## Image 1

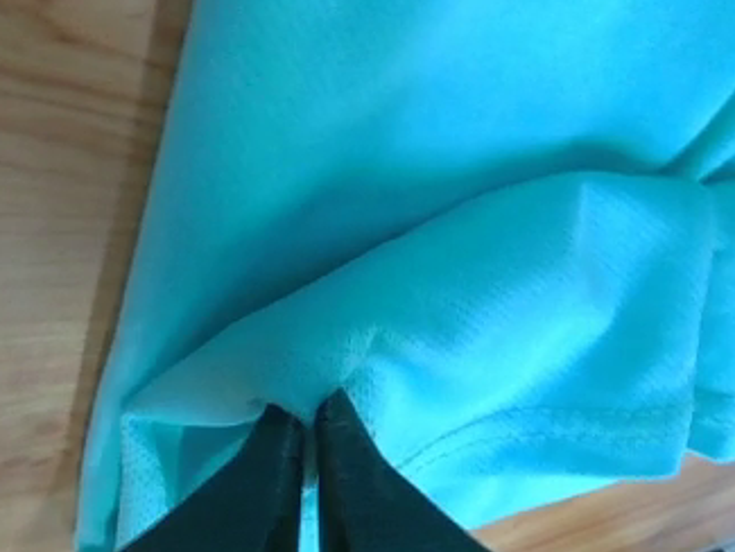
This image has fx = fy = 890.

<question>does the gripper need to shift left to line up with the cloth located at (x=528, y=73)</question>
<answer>No</answer>
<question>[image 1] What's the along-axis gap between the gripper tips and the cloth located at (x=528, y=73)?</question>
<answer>About 4.4 centimeters</answer>
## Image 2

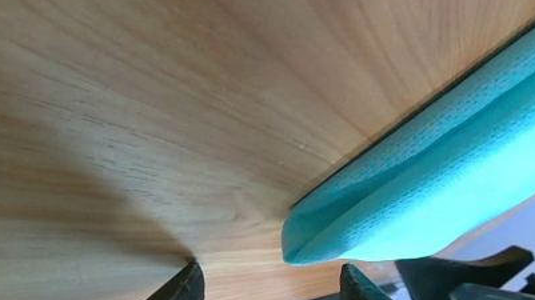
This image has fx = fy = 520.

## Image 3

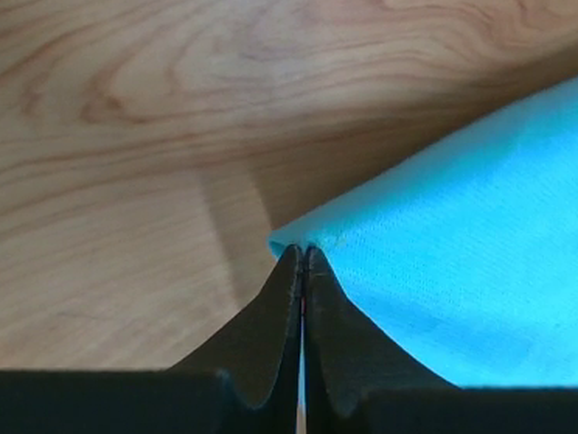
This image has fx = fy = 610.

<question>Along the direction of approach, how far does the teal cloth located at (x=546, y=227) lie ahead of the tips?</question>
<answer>About 4.4 centimeters</answer>
